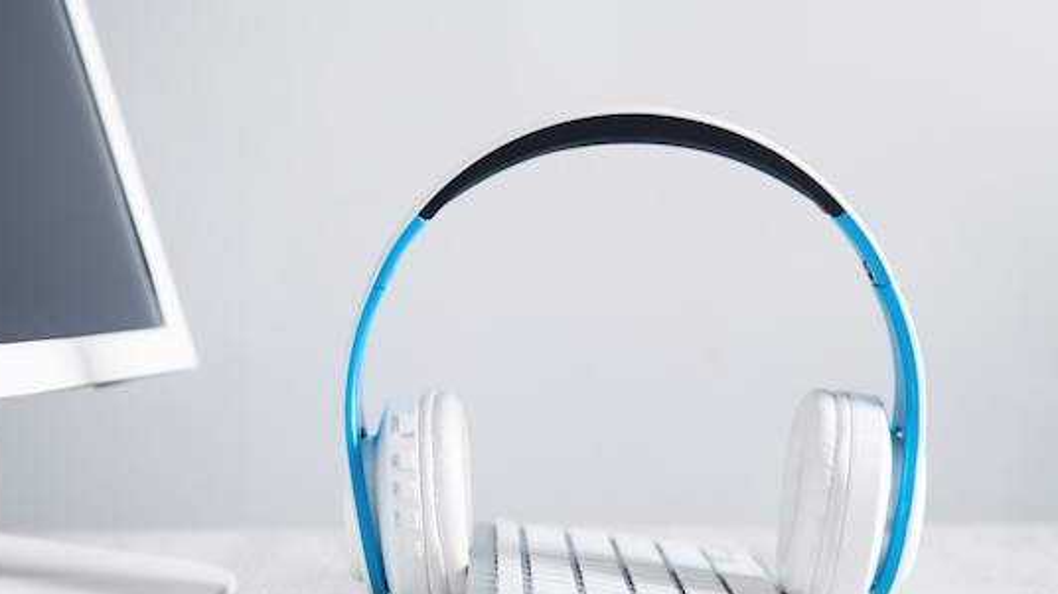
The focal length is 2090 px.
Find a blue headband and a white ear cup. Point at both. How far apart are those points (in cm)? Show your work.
Blue headband: at (713, 145), depth ≈ 65.9 cm
White ear cup: at (833, 500), depth ≈ 66.4 cm
Difference across the image ≈ 11.9 cm
Depth difference = 66.4 - 65.9 = 0.5 cm
Total distance = √(difference across the image² + depth difference²) = √(11.9² + 0.5²) = 11.9 cm
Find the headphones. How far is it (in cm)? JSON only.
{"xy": [824, 441], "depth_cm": 66.8}
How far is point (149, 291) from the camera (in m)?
0.796
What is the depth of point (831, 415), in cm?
67.2
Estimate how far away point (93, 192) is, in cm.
77.0
